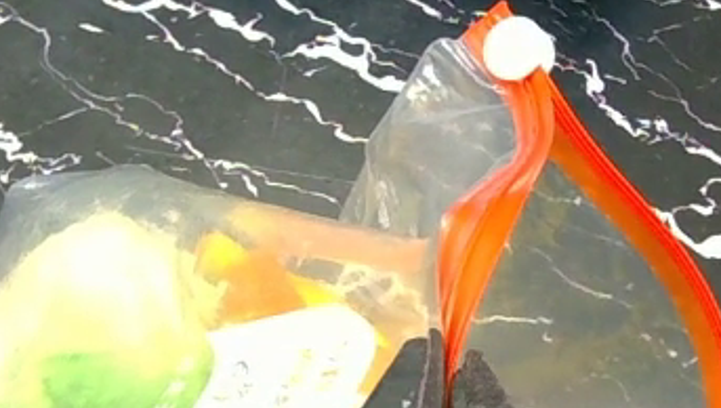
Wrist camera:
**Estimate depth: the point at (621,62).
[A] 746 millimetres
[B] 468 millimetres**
B

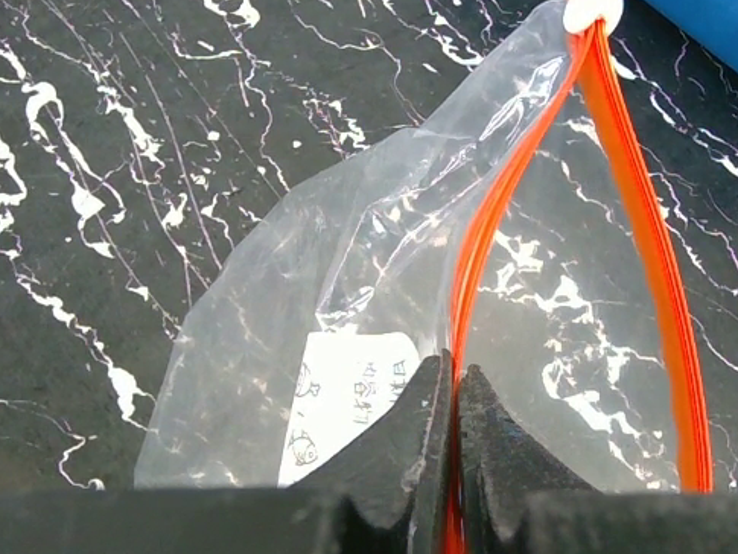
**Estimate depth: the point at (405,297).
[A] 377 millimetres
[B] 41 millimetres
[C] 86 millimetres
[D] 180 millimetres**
A

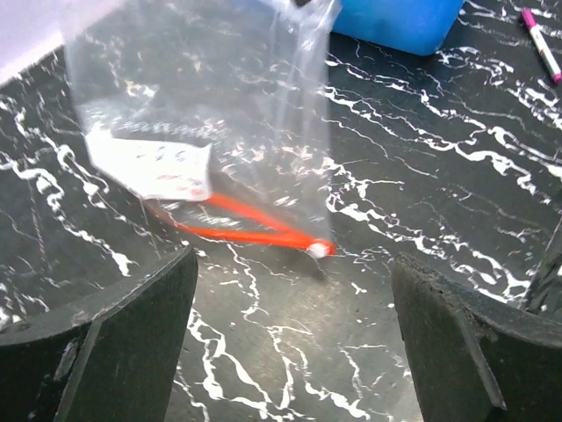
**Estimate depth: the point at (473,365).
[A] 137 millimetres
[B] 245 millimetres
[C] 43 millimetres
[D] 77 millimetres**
D

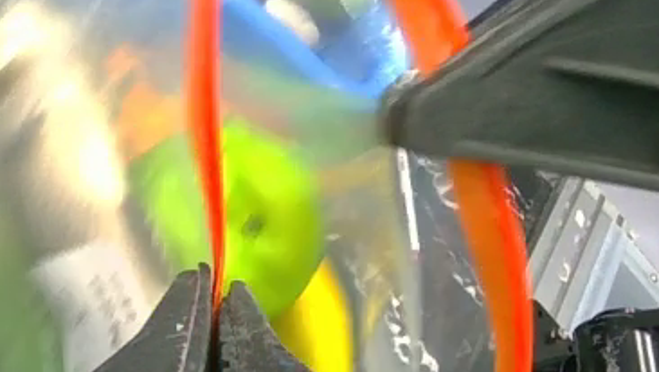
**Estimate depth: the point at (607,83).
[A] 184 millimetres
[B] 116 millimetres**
A

